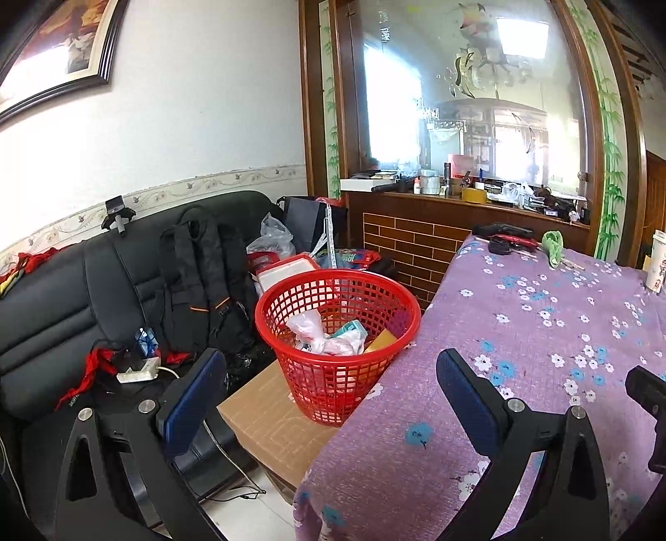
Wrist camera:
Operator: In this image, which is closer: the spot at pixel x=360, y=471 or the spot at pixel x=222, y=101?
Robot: the spot at pixel x=360, y=471
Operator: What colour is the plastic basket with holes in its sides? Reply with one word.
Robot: Red
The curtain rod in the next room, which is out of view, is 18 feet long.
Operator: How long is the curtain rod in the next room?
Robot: The curtain rod in the next room is 18 feet long.
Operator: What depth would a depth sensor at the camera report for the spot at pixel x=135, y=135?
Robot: 79.0 centimeters
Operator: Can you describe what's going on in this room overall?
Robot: It looks like a cluttered living space with a dark sofa holding a backpack and other items, next to a table covered with a flowered cloth. A plastic basket sits on a cardboard box between them, and a big mirror hangs above a shelf full of small things. Dark gripper arms show at the bottom and right edges.
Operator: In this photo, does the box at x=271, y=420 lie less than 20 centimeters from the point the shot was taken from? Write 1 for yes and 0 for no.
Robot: 0
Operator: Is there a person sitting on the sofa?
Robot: No, nobody is sitting there.
